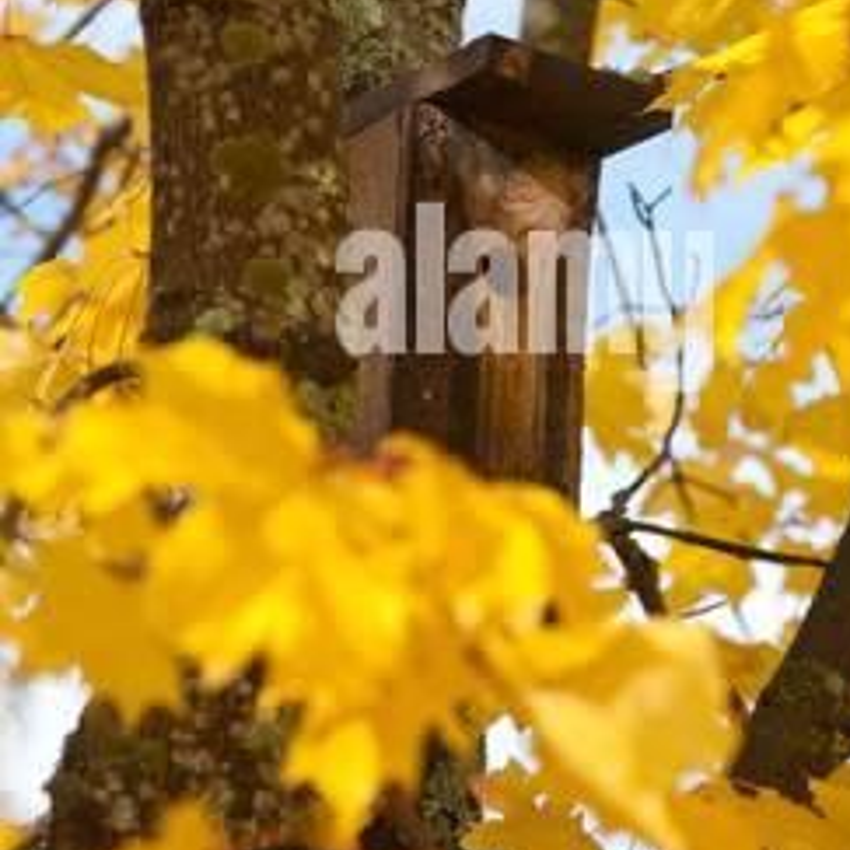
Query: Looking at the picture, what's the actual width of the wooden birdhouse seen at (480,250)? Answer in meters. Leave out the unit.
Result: 0.16
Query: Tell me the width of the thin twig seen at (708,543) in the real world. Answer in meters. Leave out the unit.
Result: 0.01
